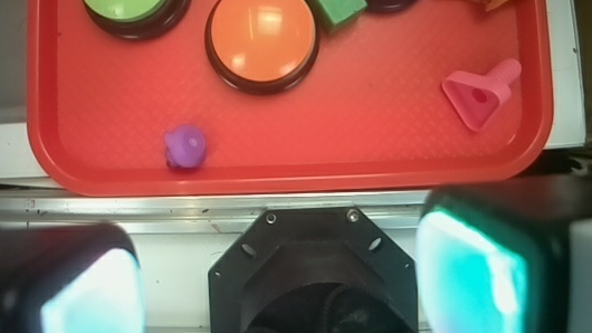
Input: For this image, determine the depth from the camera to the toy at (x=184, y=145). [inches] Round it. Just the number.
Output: 10
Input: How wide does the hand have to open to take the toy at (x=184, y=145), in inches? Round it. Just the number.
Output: 1
